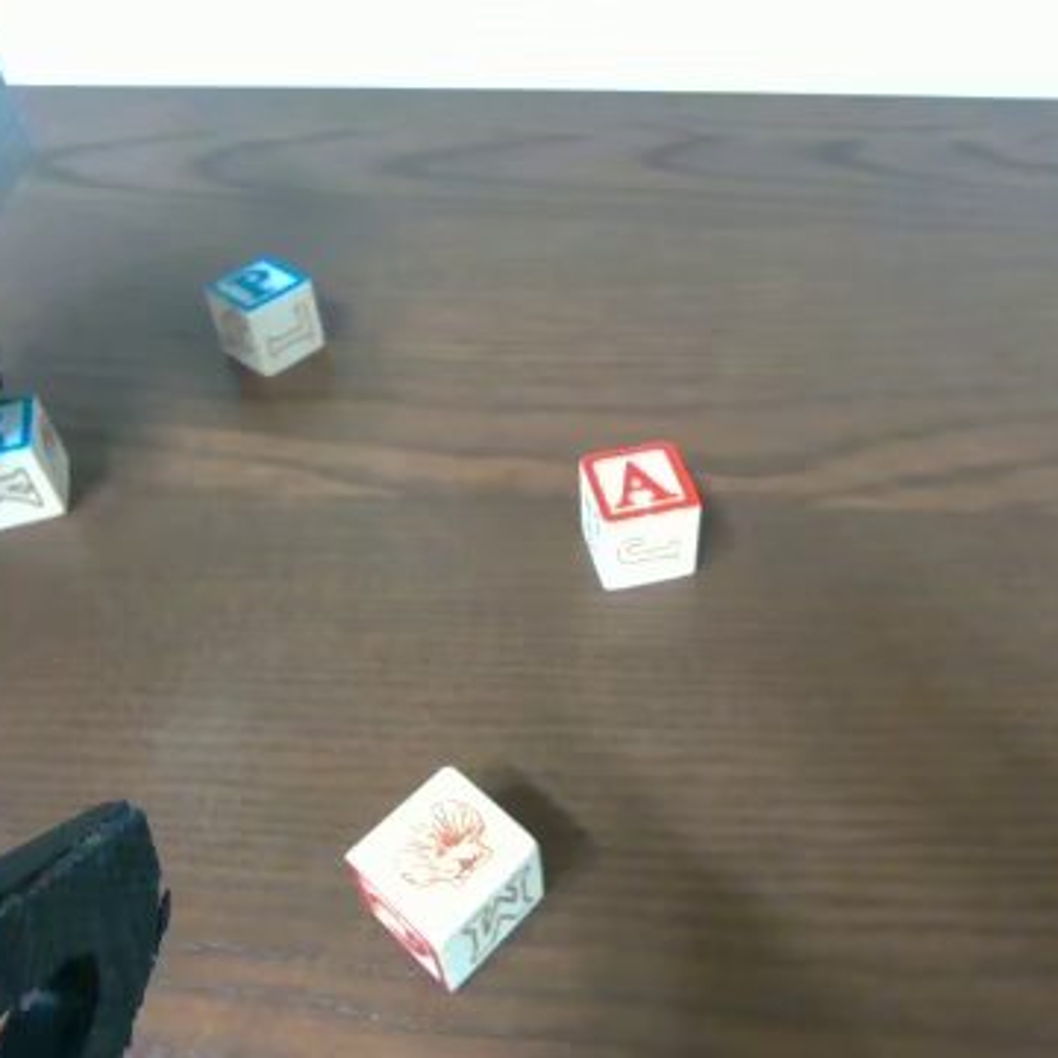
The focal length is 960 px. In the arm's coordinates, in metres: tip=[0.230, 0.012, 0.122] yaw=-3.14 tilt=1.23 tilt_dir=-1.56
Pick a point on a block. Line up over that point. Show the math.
Block: pixel (451, 880)
Going straight down, the gripper lands: below the picture
Offset right in the picture ≈ -0.035 m
Offset up in the picture ≈ 0.048 m
Picture right, in the arm's axes = (cos(yaw), sin(yaw)) = (cos(-3.14), sin(-3.14)) = (-1.000, -0.002)
Picture up, in the arm's axes = (-sin(yaw), cos(yaw)) = (0.002, -1.000)
Move = offset right × picture right + offset up × picture up = -0.035 × (-1.000, -0.002) + 0.048 × (0.002, -1.000) = (0.035, -0.048) m
Goal = tip + move = (0.230, 0.012) + (0.035, -0.048) = (0.265, -0.036) m
Length of the move = √(0.035² + (-0.048)²) = 0.059 m
Lined up to begin with (within 0.02 m)? 0.059 ≥ 0.02, so no
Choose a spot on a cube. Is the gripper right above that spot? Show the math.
Cube: pixel (639, 504)
Going straight down, the gripper lands: below the picture
Offset right in the picture ≈ 0.006 m
Offset up in the picture ≈ 0.160 m
Picture right, in the arm's axes = (cos(yaw), sin(yaw)) = (cos(-3.14), sin(-3.14)) = (-1.000, -0.002)
Picture up, in the arm's axes = (-sin(yaw), cos(yaw)) = (0.002, -1.000)
Move = offset right × picture right + offset up × picture up = 0.006 × (-1.000, -0.002) + 0.160 × (0.002, -1.000) = (-0.006, -0.160) m
Goal = tip + move = (0.230, 0.012) + (-0.006, -0.160) = (0.224, -0.148) m
Length of the move = √((-0.006)² + (-0.160)²) = 0.160 m
Lined up (within 0.02 m)? 0.160 ≥ 0.02, so no
